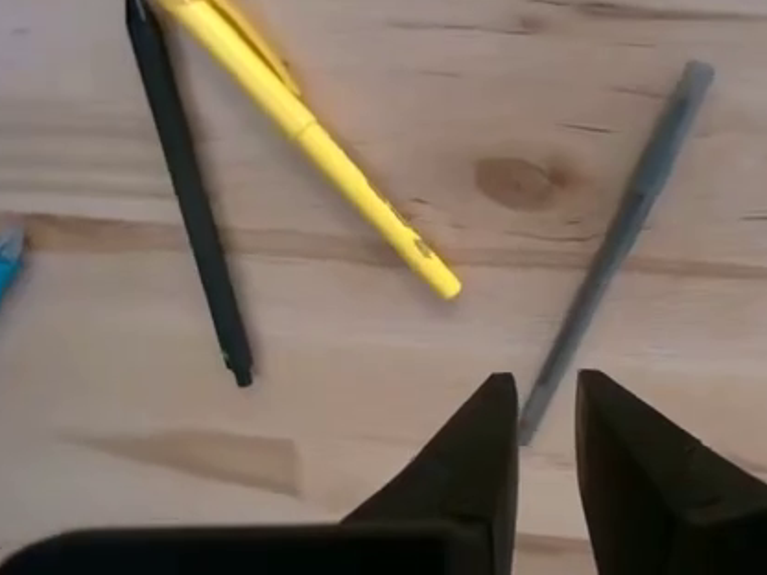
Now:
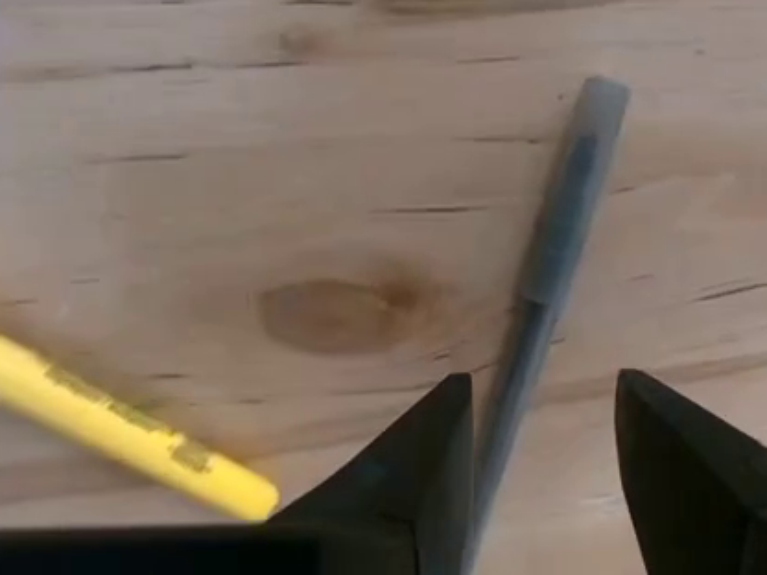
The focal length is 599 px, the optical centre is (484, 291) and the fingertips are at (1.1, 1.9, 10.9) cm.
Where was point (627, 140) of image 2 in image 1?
[709, 104]
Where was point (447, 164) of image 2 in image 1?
[599, 102]
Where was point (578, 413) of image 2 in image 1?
[655, 283]
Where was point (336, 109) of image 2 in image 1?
[543, 62]
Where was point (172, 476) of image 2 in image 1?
[411, 258]
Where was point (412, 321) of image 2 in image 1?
[561, 196]
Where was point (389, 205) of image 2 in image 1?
[563, 121]
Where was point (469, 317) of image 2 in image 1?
[595, 200]
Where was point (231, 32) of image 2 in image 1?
[496, 13]
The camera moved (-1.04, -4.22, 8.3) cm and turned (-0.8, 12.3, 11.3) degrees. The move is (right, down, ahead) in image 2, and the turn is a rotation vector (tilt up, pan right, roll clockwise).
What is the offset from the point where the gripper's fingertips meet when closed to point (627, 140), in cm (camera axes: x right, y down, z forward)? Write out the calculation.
Same point in image 1: (709, 104)
Lens distortion: small
Without the rotation = (709, 104) rotated by (0.8, -12.3, -11.3) degrees = (534, 78)
Shift in x = 534 - 627 = -93 px
Pixels from centre = 534 - 484 = 50 px
Depth = (focal length × move right - pixels from centre × move ahead) / shift = (599 × (-1.04) - 50 × 8.3) / (-93) = (-622.96 - 415) / (-93) = -1037.96 / (-93) = 11.2 cm
Right of the camera = (x - centre x) × depth / focal length = (627 - 484) × 11.2 / 599 = 2.7 cm
Down from the camera = (y - centre y) × depth / focal length = (140 - 291) × 11.2 / 599 = -2.8 cm
Offset = (right, down, depth) - fingertips = (2.7, -2.8, 11.2) - (1.1, 1.9, 10.9) = (1.6, -4.7, 0.3) cm
Between the fingers? no
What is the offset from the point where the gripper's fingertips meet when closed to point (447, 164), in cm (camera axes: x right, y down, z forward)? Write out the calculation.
Same point in image 1: (599, 102)
Lens distortion: small
Without the rotation = (599, 102) rotated by (0.8, -12.3, -11.3) degrees = (430, 89)
Shift in y = 89 - 164 = -75 px
Pixels from centre = 89 - 291 = -202 px
Depth = (focal length × move down - pixels from centre × move ahead) / shift = (599 × (-4.22) - (-202) × 8.3) / (-75) = (-2527.78 - (-1676.6)) / (-75) = -851.18 / (-75) = 11.3 cm
Right of the camera = (x - centre x) × depth / focal length = (447 - 484) × 11.3 / 599 = -0.7 cm
Down from the camera = (y - centre y) × depth / focal length = (164 - 291) × 11.3 / 599 = -2.4 cm
Offset = (right, down, depth) - fingertips = (-0.7, -2.4, 11.3) - (1.1, 1.9, 10.9) = (-1.8, -4.3, 0.4) cm
Between the fingers? no
